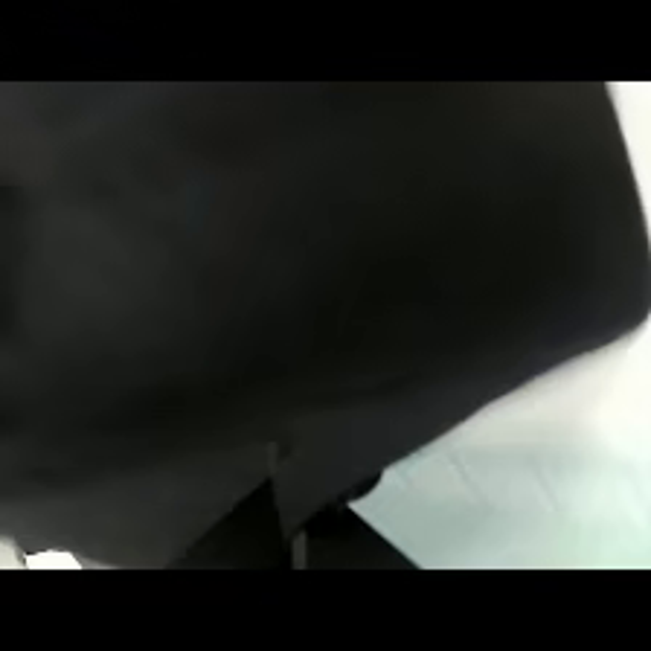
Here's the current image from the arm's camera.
the spot at pixel x=382, y=501 distance to camera: 34.0 cm
true distance the spot at pixel x=603, y=480 to the spot at pixel x=594, y=385: 3.9 cm
depth to the spot at pixel x=603, y=480: 26.0 cm
farthest of the spot at pixel x=469, y=495 and the spot at pixel x=594, y=385: the spot at pixel x=469, y=495
the spot at pixel x=556, y=469 distance to camera: 27.1 cm
the spot at pixel x=562, y=553 observed depth: 27.8 cm
lens-to-spot at pixel x=454, y=518 distance: 31.1 cm
